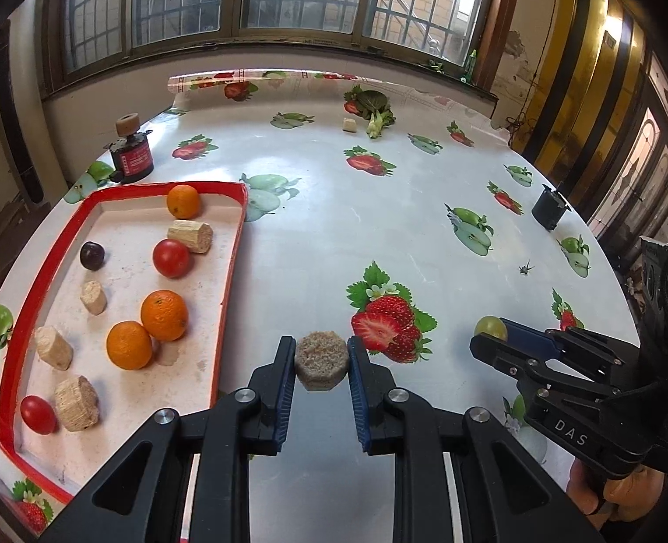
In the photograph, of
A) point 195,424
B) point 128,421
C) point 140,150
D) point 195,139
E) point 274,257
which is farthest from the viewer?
point 195,139

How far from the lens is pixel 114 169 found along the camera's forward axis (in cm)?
28.0

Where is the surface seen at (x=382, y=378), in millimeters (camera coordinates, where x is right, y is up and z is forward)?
(17, -36, 86)

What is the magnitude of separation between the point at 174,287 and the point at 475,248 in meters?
0.320

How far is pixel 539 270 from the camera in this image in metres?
0.298

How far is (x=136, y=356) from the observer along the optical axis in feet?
0.438

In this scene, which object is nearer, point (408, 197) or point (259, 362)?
point (259, 362)

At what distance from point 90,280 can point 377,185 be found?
1.142 ft

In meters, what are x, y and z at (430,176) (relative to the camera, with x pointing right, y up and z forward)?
(0.152, 0.147, 0.384)

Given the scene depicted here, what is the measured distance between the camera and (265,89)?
0.474 metres

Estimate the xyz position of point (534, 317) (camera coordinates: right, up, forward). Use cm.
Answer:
(22.8, -5.1, 24.1)

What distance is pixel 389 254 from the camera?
10.18 inches

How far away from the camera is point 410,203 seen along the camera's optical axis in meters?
0.321

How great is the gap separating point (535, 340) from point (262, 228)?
0.828 feet

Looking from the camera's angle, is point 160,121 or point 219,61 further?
point 219,61

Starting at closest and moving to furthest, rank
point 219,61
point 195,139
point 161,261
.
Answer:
1. point 161,261
2. point 195,139
3. point 219,61

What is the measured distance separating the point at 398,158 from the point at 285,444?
1.362ft

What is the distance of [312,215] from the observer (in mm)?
275

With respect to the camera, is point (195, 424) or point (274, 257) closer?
point (195, 424)

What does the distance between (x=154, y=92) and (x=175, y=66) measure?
19.0 cm

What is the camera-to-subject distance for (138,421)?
12.3 centimetres

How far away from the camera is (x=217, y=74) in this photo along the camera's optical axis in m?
0.383

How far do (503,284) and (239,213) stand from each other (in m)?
0.298
